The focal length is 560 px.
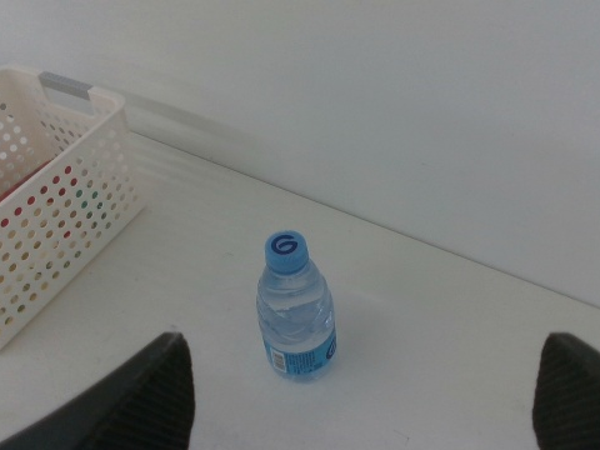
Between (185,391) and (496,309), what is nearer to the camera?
(185,391)

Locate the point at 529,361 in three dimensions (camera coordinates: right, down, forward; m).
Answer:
(0.216, 0.129, 0.523)

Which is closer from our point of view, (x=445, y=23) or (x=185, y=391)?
(x=185, y=391)

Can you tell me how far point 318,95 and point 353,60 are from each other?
6.6 centimetres

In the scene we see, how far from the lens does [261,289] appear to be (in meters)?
0.450

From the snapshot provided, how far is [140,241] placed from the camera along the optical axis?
66.1cm

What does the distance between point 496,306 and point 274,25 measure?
35.2 cm

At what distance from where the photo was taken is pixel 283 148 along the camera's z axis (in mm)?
651

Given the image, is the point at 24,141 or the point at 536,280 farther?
the point at 24,141

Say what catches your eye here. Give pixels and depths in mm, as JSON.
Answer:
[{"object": "bottle", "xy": [296, 306], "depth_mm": 448}]

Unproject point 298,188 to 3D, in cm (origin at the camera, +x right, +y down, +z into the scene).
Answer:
(-0.2, -4.5, 69.1)

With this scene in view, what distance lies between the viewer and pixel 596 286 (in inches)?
21.01

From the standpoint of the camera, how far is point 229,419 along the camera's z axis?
508 mm

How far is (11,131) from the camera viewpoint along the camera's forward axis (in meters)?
0.680

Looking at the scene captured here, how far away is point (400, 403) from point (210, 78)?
39.6 cm

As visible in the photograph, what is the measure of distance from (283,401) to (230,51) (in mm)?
350

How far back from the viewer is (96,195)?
1.982 ft

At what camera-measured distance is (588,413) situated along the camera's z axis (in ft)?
0.306
